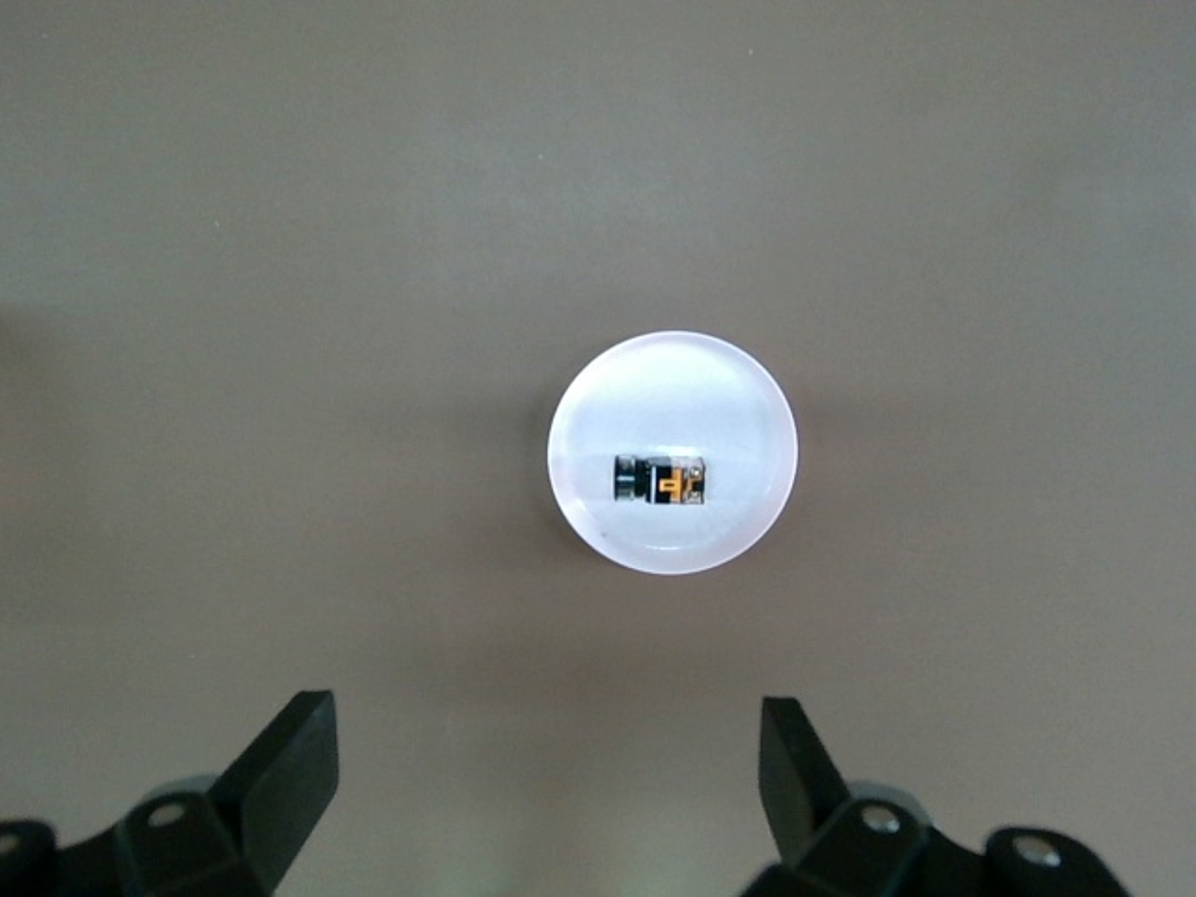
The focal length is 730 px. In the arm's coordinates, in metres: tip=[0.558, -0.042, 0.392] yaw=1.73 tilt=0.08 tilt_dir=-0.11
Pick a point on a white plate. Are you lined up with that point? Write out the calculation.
White plate: at (662, 393)
Where the gripper would land: (593, 430)
Error right in the image ≈ 0.051 m
Error up in the image ≈ 0.028 m
Image right, in the arm's axes = (cos(yaw), sin(yaw)) = (cos(1.73), sin(1.73)) = (-0.159, 0.987)
Image up, in the arm's axes = (-sin(yaw), cos(yaw)) = (-0.987, -0.159)
Move = error right × image right + error up × image up = 0.051 × (-0.159, 0.987) + 0.028 × (-0.987, -0.159) = (-0.036, 0.046) m
New position = tip + move = (0.558, -0.042) + (-0.036, 0.046) = (0.522, 0.004) m
Distance to move = √((-0.036)² + 0.046²) = 0.058 m
Lined up (within 0.02 m)? 0.058 ≥ 0.02, so no
